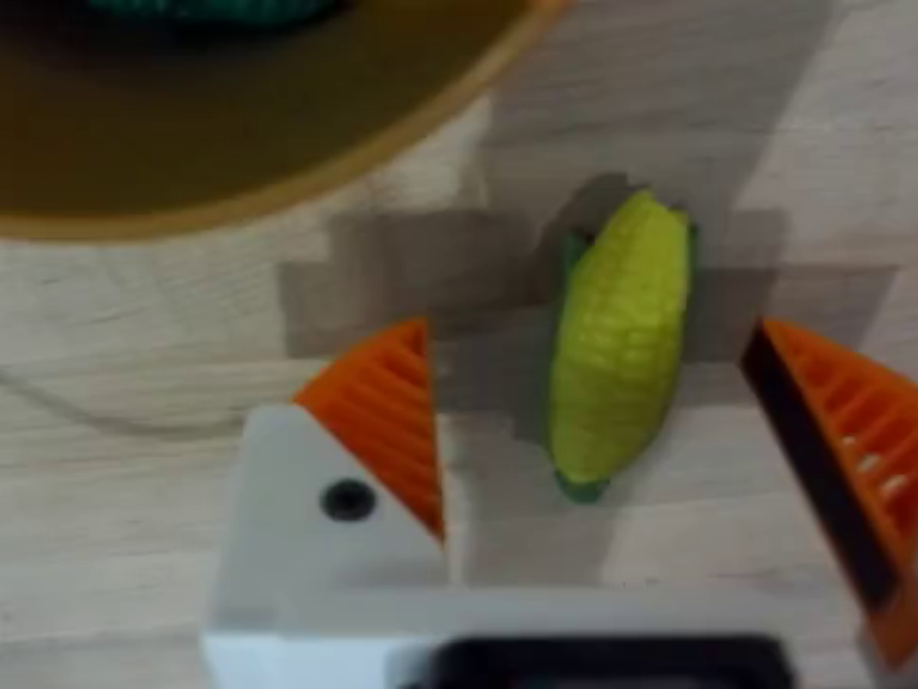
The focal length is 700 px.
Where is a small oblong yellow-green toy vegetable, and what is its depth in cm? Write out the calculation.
Location: (618, 341)
Edge pixels: (555, 335), (680, 356)
Size in the image = √((680 - 555)² + (356 - 335)²) = 127 px
Real size ≈ 3.1 cm
Depth = focal length · real size / size in the image = 700 · 3.1 / 127 = 17.1 cm
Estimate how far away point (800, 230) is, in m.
0.187
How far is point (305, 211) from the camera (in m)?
0.181
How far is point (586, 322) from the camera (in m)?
0.171
